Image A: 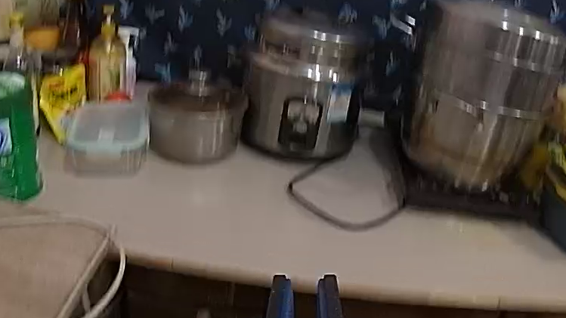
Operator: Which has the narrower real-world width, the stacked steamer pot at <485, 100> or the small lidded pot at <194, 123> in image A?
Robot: The small lidded pot
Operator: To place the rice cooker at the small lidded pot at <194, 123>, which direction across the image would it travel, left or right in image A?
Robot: Left
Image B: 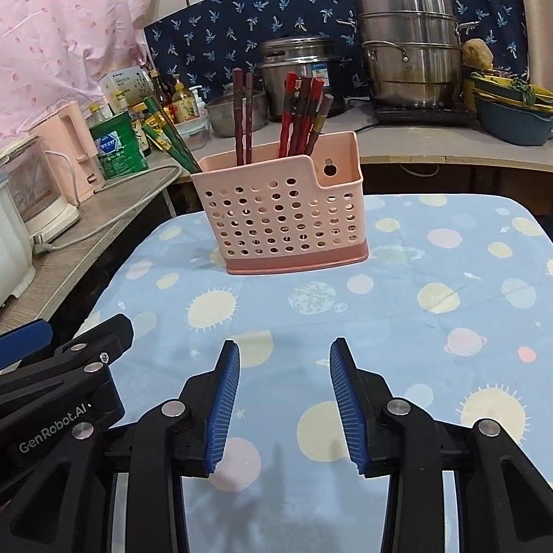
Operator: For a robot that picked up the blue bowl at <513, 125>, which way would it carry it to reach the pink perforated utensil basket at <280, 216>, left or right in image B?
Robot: Left
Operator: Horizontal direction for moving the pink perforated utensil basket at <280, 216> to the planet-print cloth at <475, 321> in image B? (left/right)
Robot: Right
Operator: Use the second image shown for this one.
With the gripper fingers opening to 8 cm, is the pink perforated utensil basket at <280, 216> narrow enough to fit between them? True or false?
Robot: False
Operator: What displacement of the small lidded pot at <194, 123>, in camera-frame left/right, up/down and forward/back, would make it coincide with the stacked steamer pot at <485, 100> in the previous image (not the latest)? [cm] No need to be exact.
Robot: Right: 49 cm, up: 3 cm and back: 8 cm
